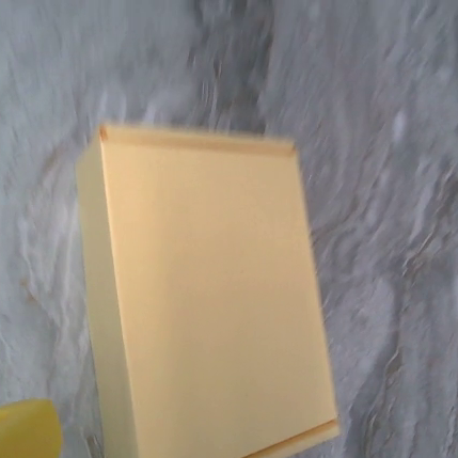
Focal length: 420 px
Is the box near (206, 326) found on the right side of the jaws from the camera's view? nope
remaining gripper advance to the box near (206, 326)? around 7.6 centimetres
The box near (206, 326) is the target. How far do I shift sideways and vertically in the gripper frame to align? left by 2.2 centimetres and down by 2.8 centimetres
